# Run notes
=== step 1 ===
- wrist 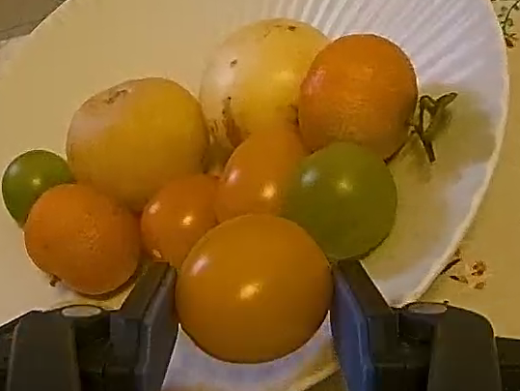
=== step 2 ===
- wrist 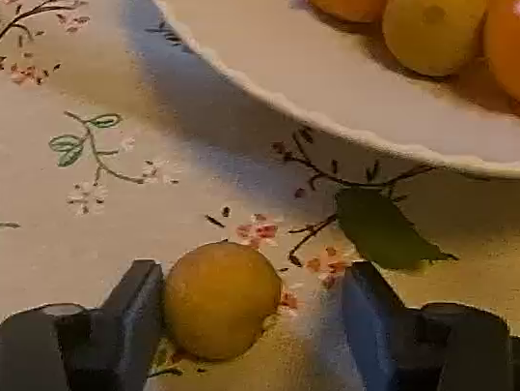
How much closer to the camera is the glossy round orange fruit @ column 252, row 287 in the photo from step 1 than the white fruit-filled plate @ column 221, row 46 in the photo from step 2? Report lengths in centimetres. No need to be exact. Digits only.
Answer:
3
